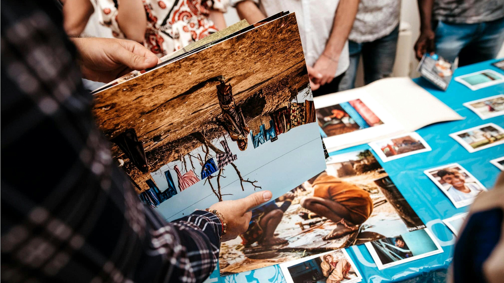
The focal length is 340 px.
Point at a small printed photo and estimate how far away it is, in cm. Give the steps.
Pixel: (403, 248)
Endpoints: (371, 255), (436, 241)
Size in the image = √((436 − 371)² + (255 − 241)²) = 66 px
Physical size ≈ 13.5 cm
Distance from the camera = focal length × physical size / size in the image = 340 × 13.5 / 66 = 69.5 cm
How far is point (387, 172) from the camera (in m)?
0.833
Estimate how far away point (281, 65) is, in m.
0.598
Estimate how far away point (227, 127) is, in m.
0.593
